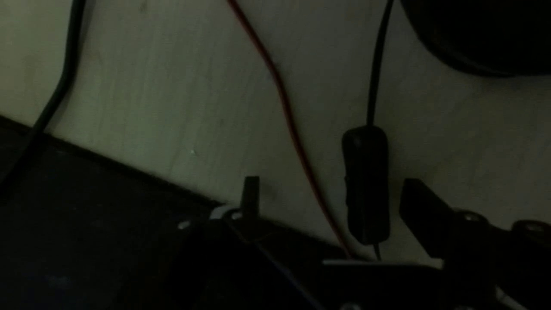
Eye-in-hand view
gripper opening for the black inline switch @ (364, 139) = 20 mm
